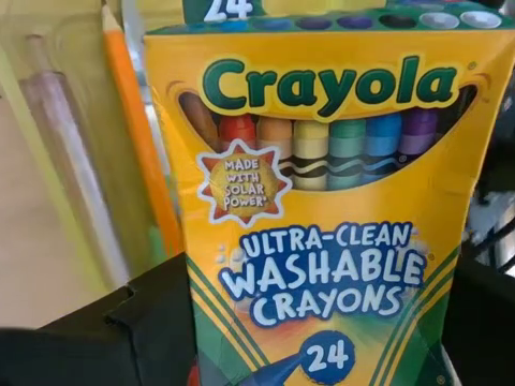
how far r the fingers from the pencil at <114, 36> approx. 11.0 cm
does the crayon box at <328, 108> fall within 2 cm of gripper tips
True or false? false
